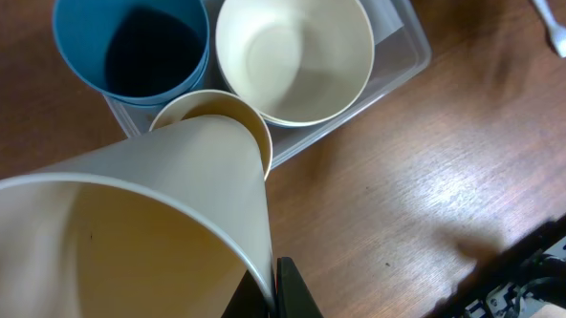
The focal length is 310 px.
Need the farther of the surface at (19, 134) and the surface at (564, 86) from the camera.
Answer: surface at (564, 86)
What's the depth to the surface at (396, 111), in cm? A rough figure will do.
Answer: 45
i need the depth for the surface at (329, 97)
In cm, please. A rough figure will do.
Answer: 35
How far away from the viewer does the surface at (330, 189) sit, in cm? A rough figure will do.
Answer: 43
